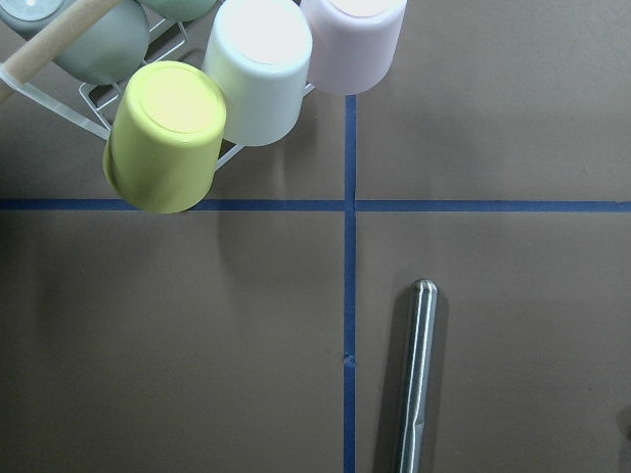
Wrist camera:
Tell me if the spot at (x=200, y=426) is nearer to the camera than 40 inches.
Yes.
Which is the closer of the two, the spot at (x=120, y=452) or the spot at (x=109, y=25)?
The spot at (x=109, y=25).
Distance of the spot at (x=573, y=190) from the lens? (Unit: inches)
Around 16.4 inches.
Find the distance between the spot at (x=579, y=448) and the camera. (Unit: inches)
Around 15.9 inches.
So how far away from us is the spot at (x=83, y=140) in this picture? (Unit: inches)
Around 16.7 inches.
Find out if the spot at (x=513, y=298) is farther than 10 inches from the camera
Yes.
